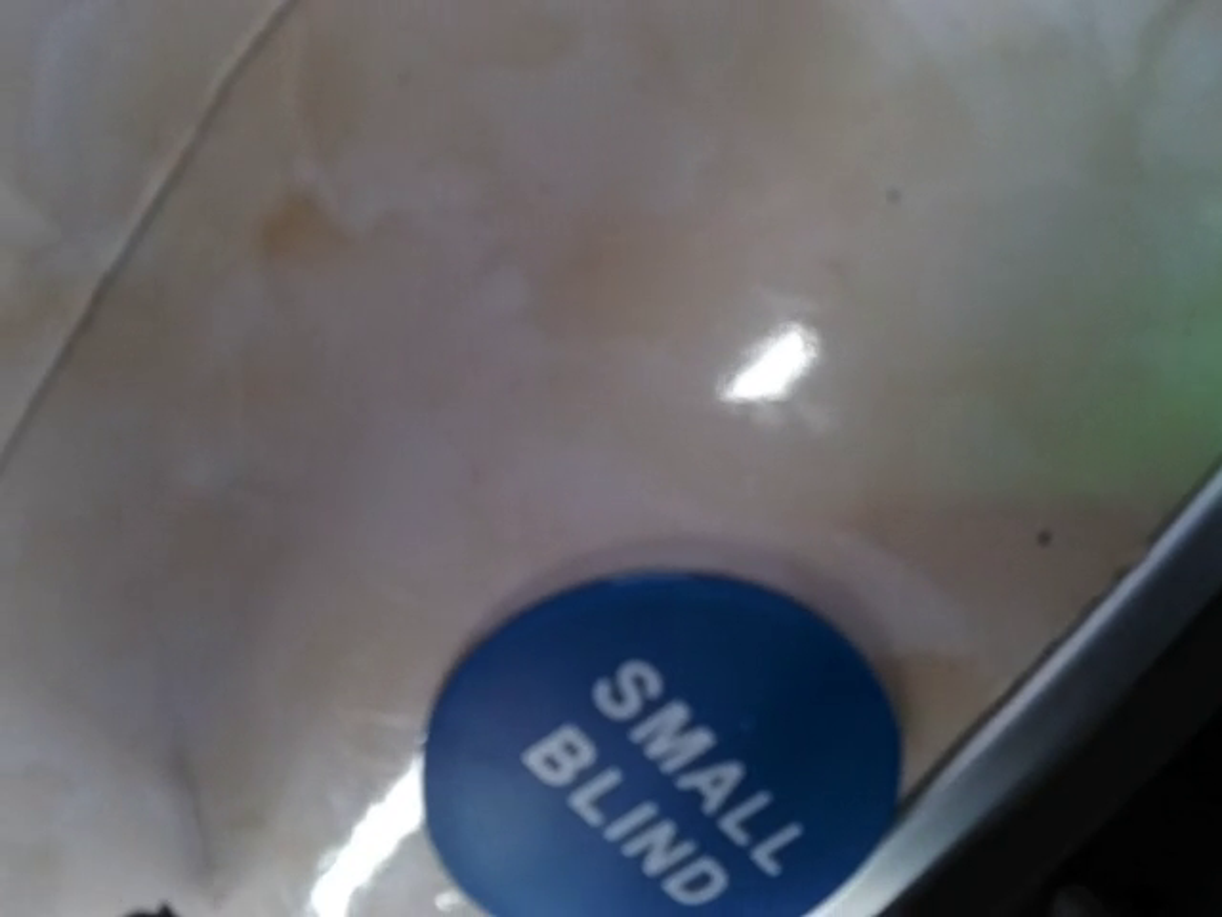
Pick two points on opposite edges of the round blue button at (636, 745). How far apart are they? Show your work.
Real size ~ 4.7 cm
Edge pixels: (426, 745), (898, 745)
Size in pixels = 898 - 426 = 472 px
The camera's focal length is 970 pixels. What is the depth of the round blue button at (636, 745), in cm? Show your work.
Distance = focal length * real size / size in pixels = 970 * 4.7 / 472 = 9.7 cm
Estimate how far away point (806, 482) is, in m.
0.09
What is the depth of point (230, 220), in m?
0.08
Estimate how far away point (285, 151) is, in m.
0.07
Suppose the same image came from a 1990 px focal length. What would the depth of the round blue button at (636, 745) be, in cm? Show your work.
Distance = focal length * real size / size in pixels = 1990 * 4.7 / 472 = 19.8 cm
